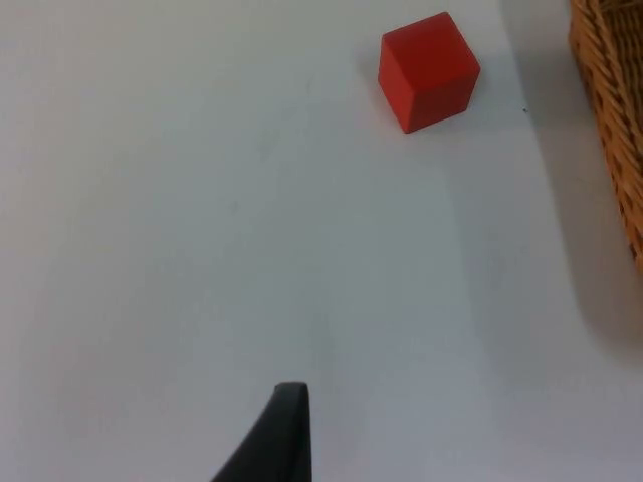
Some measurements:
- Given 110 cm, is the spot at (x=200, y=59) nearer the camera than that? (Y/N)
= Y.
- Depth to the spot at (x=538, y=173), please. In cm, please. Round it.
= 42
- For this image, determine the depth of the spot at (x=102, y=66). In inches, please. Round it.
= 18
